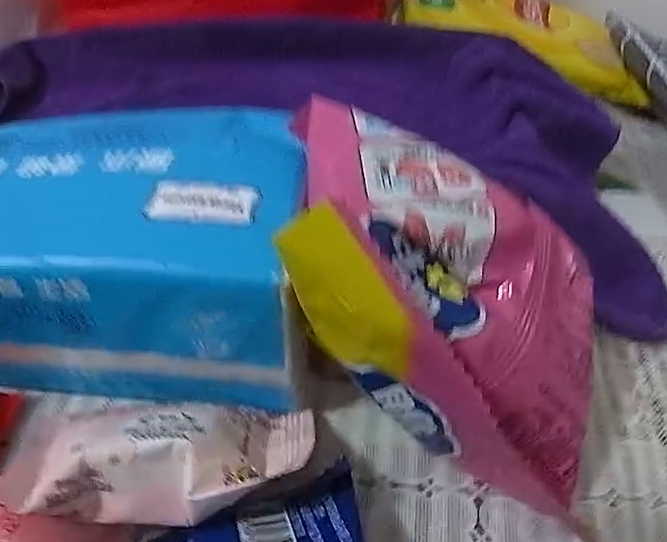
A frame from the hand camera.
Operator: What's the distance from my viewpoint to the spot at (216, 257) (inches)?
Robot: About 5.3 in.
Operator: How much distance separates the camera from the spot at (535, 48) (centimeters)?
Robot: 37.3 cm or so.
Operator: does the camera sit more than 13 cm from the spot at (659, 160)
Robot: yes
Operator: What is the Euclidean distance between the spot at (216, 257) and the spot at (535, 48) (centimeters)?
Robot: The distance is about 32.7 cm.
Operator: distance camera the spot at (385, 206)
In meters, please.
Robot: 0.129 m from the camera.
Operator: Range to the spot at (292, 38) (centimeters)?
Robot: About 37.4 cm from the camera.
